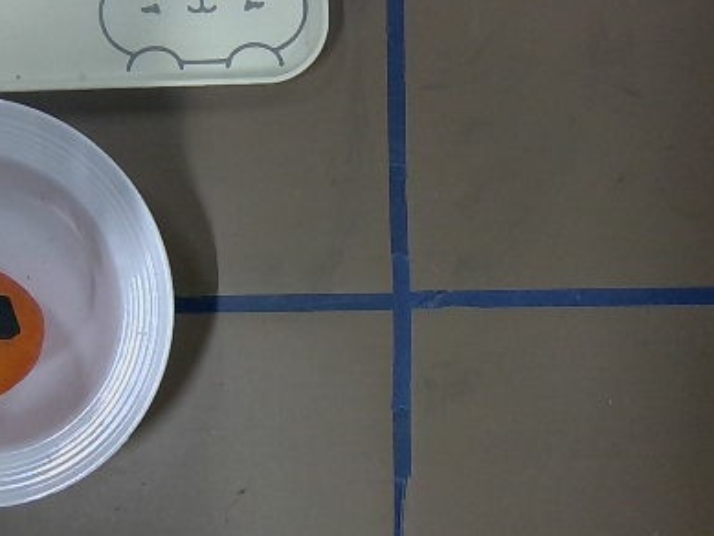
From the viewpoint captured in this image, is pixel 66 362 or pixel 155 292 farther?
pixel 66 362

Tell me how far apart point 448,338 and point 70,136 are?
234mm

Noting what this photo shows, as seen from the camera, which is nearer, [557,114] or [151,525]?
[557,114]

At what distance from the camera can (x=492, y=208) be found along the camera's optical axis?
1.574 feet

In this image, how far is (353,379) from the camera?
49.1 cm

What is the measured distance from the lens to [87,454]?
0.474 metres

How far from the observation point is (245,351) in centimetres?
49.4

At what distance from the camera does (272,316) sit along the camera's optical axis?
49.1cm

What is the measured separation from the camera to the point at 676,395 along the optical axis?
0.481 meters

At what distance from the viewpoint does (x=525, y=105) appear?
47.4 centimetres

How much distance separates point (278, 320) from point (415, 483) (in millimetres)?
123

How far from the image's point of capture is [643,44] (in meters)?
0.468

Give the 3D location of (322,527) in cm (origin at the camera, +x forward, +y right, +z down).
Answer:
(49.8, -2.0, 15.1)

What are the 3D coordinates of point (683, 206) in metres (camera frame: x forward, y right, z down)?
(0.474, 0.183, -0.034)

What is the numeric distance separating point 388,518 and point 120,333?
18.5 cm

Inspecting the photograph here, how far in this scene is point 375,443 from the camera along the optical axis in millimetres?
493

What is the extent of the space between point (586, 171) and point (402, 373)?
0.506ft

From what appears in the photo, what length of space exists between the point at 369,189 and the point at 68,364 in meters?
0.199

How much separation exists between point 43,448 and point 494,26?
13.52 inches

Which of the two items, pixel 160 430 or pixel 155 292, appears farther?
pixel 160 430

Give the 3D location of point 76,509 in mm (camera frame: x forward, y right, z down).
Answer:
(506, -165, 142)
